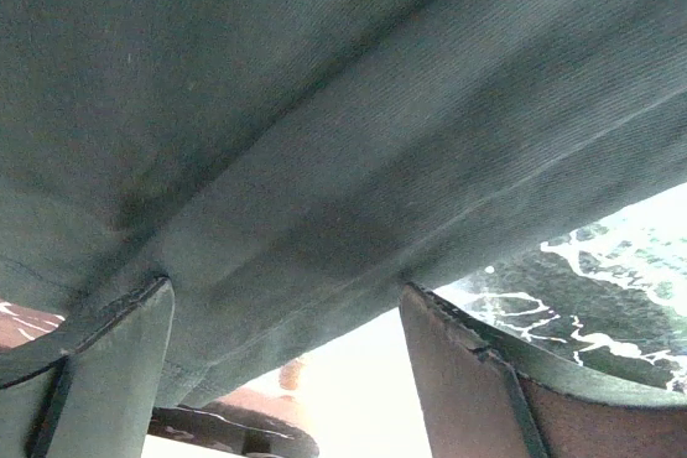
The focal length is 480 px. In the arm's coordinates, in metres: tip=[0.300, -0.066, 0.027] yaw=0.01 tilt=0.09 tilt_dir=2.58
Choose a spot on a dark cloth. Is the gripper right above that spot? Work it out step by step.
Dark cloth: pixel (303, 152)
Where the gripper would land: (287, 285)
Offset right in the picture ≈ 0.003 m
Offset up in the picture ≈ 0.049 m
Picture right, in the arm's axes = (cos(yaw), sin(yaw)) = (cos(0.01), sin(0.01)) = (1.000, 0.010)
Picture up, in the arm's axes = (-sin(yaw), cos(yaw)) = (-0.010, 1.000)
Move = offset right * picture right + offset up * picture up = 0.003 * (1.000, 0.010) + 0.049 * (-0.010, 1.000) = (0.003, 0.049) m
Target = tip + move = (0.300, -0.066) + (0.003, 0.049) = (0.303, -0.017) m
Length of the move = sqrt(0.003^2 + 0.049^2) = 0.049 m
Lined up (within 0.02 m)? 0.049 >= 0.02, so no
